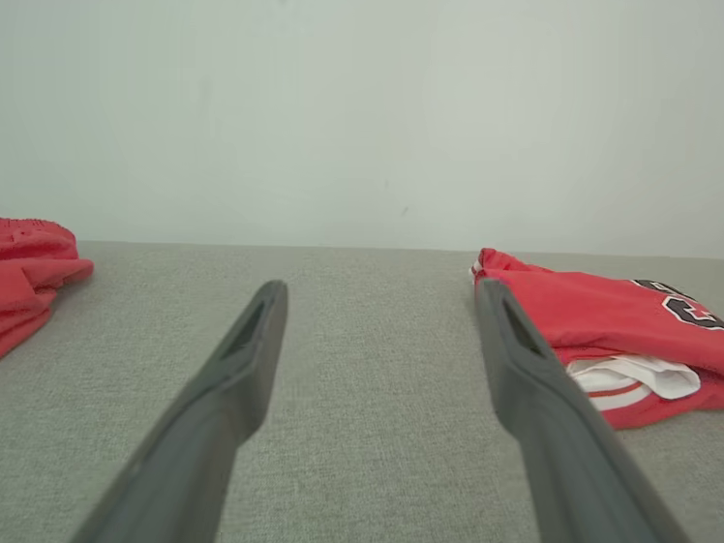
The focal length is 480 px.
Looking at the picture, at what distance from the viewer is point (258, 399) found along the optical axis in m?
0.09

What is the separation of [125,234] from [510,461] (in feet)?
1.81

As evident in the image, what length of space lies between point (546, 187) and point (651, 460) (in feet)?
1.62

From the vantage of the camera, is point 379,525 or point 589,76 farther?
point 589,76

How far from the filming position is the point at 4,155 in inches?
21.65

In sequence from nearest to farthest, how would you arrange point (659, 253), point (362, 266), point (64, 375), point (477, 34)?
point (64, 375) → point (362, 266) → point (477, 34) → point (659, 253)

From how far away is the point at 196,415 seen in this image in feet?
0.24

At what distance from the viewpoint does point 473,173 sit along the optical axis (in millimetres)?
663

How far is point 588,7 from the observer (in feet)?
1.92

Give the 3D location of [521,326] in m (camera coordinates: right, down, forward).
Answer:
(0.031, 0.011, 0.093)

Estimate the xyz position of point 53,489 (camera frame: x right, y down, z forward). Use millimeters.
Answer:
(-139, 98, 215)

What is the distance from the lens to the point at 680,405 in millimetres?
295

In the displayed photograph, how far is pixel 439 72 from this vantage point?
0.59 m

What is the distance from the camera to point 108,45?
519 millimetres

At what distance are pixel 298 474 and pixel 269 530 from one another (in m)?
0.03

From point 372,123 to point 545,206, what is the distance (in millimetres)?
297

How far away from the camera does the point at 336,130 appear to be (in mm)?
605

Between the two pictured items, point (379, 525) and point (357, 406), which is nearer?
point (379, 525)

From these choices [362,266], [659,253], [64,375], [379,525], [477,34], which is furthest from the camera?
[659,253]

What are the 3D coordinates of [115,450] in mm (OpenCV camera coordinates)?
(-122, 88, 236)

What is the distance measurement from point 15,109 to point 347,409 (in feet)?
1.77

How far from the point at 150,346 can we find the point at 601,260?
51.3 centimetres

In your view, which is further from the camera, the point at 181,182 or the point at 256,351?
the point at 181,182
